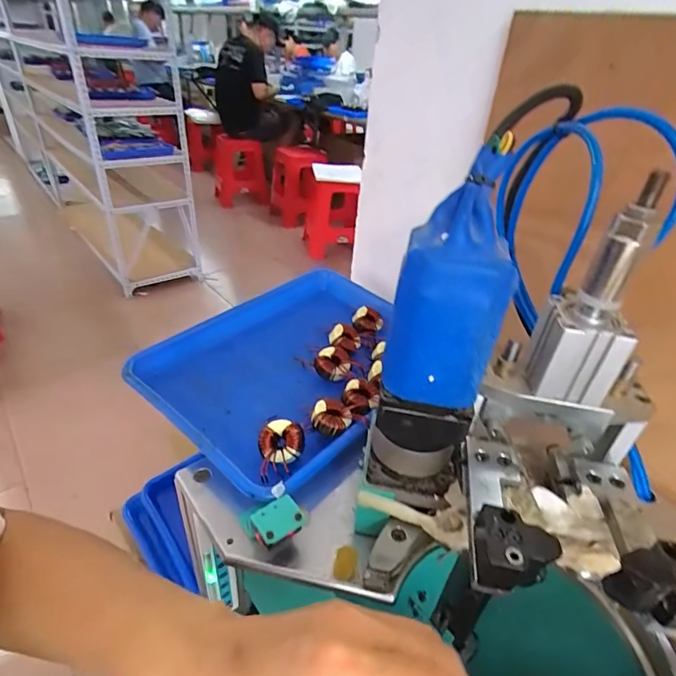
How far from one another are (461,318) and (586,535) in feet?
0.61

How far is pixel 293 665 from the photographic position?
186 millimetres

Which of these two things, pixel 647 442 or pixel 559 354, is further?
pixel 647 442

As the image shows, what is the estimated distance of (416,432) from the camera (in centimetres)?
29.3

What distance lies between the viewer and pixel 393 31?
51.2 centimetres

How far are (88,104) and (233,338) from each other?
2048 mm

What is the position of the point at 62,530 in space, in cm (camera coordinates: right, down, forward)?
(-20.0, 14.0, 30.8)

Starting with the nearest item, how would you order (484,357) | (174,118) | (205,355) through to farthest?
(484,357)
(205,355)
(174,118)

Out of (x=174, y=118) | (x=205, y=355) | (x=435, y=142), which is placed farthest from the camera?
(x=174, y=118)

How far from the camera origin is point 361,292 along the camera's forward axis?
25.30 inches

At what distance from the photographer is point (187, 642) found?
217 millimetres

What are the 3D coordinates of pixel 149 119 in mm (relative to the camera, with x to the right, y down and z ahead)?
(-1035, -1201, 2391)

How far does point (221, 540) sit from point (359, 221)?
500mm

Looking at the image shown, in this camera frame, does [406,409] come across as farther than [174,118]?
No

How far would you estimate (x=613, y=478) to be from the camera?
0.30 meters

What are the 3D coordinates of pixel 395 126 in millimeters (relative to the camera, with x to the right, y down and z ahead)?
(83, -302, 632)

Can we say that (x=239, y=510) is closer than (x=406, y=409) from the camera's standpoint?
No

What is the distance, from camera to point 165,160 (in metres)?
2.23

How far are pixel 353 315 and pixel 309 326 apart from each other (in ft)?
0.21

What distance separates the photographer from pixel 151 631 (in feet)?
0.74

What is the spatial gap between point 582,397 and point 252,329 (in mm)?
406

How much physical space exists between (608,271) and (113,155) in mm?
2416

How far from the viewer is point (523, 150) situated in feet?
1.10
